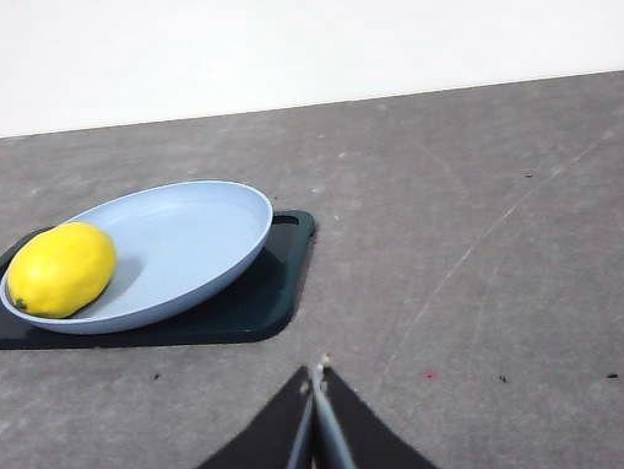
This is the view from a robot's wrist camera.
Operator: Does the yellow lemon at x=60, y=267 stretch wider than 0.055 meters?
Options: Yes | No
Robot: Yes
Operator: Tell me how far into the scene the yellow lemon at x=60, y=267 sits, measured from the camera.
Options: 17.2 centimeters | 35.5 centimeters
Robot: 35.5 centimeters
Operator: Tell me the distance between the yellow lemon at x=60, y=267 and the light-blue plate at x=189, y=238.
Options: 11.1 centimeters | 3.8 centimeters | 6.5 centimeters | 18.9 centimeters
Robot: 11.1 centimeters
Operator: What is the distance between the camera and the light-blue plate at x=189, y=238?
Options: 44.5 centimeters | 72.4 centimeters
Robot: 44.5 centimeters
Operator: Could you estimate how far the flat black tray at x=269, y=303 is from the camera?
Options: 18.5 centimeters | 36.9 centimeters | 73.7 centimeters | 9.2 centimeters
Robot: 36.9 centimeters
